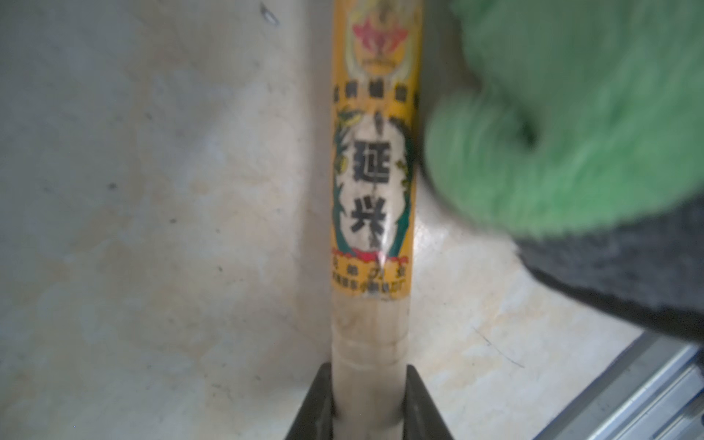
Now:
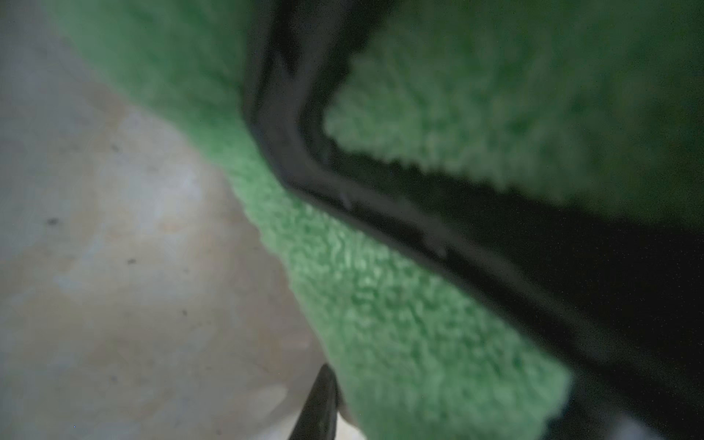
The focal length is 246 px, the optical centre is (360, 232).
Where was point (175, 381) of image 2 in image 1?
[217, 327]
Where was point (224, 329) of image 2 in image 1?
[255, 286]
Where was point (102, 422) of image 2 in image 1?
[165, 353]
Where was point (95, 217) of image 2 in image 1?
[141, 181]
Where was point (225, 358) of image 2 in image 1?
[257, 313]
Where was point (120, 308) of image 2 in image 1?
[168, 261]
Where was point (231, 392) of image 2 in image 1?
[265, 344]
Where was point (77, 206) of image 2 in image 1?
[127, 171]
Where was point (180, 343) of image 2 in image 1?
[218, 295]
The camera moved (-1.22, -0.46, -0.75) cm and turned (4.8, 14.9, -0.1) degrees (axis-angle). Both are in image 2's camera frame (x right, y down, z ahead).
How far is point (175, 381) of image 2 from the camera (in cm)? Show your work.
In image 1: (217, 327)
Lens distortion: small, but non-square pixels can throw off triangulation
Depth ≈ 7.0 cm
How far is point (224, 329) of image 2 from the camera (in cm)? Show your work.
In image 1: (255, 286)
Lens distortion: small
Without the rotation = (255, 286) rotated by (-4.8, -14.9, 0.1) degrees = (163, 319)
Shift in x = 163 - 224 = -61 px
Pixels from centre = 163 - 360 = -197 px
Depth = (focal length * move right - pixels from centre * move ahead) / shift = (246 * (-1.22) - (-197) * (-0.75)) / (-61) = (-300.12 - 147.75) / (-61) = -447.87 / (-61) = 7.3 cm
